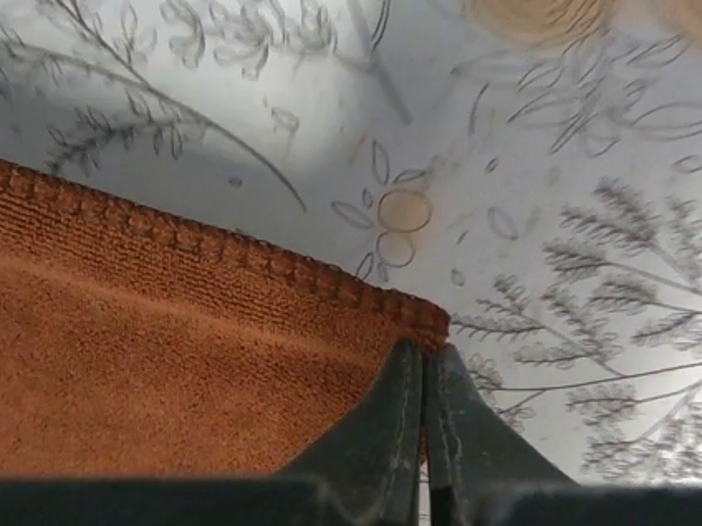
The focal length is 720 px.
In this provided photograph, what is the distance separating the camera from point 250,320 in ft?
0.569

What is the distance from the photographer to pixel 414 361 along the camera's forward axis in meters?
0.126

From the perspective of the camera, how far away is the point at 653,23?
15.9 centimetres

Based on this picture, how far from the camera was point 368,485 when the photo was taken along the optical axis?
7.5 cm

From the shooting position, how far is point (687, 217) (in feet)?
0.560

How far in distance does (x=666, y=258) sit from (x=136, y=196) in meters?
0.133

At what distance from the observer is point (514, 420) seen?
0.627 feet

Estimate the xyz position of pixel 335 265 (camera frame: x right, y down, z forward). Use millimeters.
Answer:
(-3, 1, 183)

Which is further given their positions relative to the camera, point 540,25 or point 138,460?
point 138,460

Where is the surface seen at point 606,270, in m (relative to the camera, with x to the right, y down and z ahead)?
(0.065, 0.002, 0.177)

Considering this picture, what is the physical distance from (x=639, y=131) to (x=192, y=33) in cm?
10.7

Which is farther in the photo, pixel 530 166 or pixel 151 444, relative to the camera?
pixel 151 444

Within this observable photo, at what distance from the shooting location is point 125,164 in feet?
0.593

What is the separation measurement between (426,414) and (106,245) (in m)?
0.093

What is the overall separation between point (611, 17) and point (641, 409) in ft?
0.335

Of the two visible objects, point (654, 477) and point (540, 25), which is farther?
point (654, 477)

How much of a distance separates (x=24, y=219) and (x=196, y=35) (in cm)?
5.6

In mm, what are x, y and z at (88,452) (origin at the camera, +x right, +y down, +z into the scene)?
(-68, 49, 194)

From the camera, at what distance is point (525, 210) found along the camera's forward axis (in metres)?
0.174

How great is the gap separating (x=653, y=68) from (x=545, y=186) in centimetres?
3.7

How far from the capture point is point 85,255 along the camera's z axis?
6.63 inches
